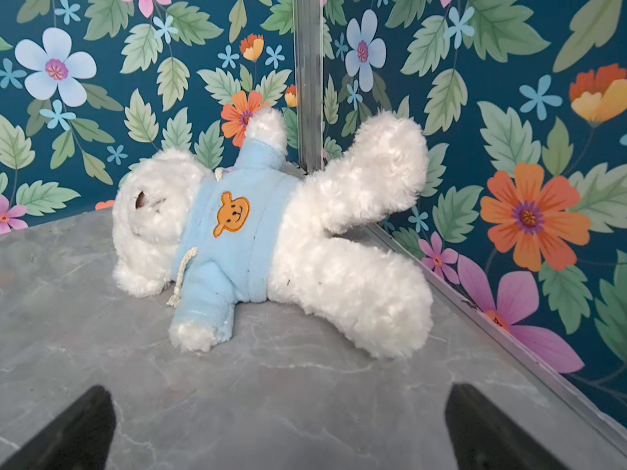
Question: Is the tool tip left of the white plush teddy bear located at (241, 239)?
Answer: nope

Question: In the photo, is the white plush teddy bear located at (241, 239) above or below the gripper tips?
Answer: above

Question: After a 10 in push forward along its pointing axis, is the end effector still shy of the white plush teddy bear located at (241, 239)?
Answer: nope

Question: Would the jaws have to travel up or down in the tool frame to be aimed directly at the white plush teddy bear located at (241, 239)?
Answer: down

